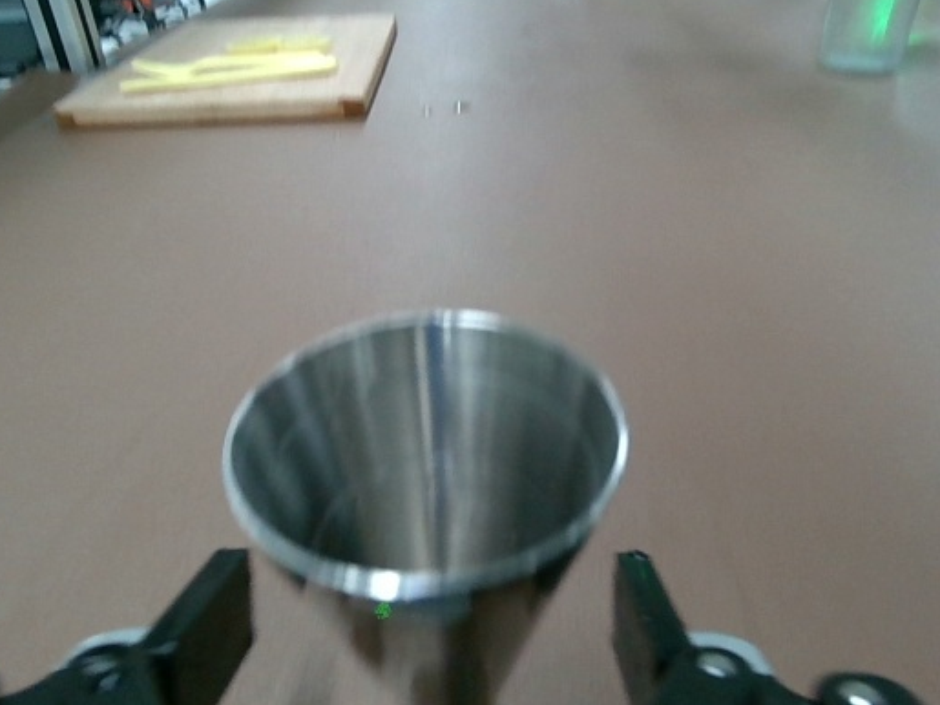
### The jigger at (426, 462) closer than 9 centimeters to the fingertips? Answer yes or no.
Yes.

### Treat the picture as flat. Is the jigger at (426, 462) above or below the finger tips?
Above.

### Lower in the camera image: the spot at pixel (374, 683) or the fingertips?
The spot at pixel (374, 683).

